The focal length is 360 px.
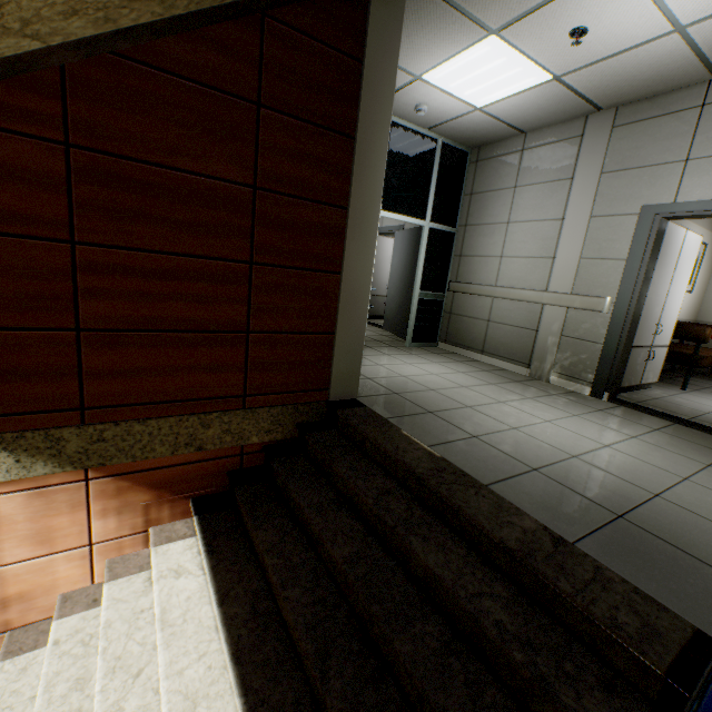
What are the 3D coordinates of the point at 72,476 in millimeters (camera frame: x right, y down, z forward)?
(-1824, 777, 2293)

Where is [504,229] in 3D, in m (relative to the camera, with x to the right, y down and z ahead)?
(2.21, -1.88, 5.30)

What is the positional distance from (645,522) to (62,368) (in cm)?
342

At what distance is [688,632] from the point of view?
128 cm

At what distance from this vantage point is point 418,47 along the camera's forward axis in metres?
3.42

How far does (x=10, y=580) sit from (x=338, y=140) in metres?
3.68

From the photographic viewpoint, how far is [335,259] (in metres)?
2.87

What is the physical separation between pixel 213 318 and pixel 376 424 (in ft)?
4.70

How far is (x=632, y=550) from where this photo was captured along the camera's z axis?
1.68 metres

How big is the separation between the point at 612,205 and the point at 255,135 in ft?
13.3

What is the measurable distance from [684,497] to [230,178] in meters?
3.53

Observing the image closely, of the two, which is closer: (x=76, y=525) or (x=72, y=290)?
(x=72, y=290)

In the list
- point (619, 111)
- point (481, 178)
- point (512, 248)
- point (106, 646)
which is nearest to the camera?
point (106, 646)

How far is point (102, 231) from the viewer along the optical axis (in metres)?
2.06

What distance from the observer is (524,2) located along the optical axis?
2.75m

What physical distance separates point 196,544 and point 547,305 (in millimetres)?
4762

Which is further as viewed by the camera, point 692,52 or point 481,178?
point 481,178

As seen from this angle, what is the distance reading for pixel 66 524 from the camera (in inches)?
92.2

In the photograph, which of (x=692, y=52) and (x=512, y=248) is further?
(x=512, y=248)

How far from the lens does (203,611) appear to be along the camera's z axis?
206 centimetres

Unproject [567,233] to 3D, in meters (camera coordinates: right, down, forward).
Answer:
(2.69, -1.56, 4.52)

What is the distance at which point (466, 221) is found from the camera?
5.89m

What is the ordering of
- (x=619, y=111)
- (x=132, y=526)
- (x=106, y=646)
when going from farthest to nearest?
1. (x=619, y=111)
2. (x=132, y=526)
3. (x=106, y=646)
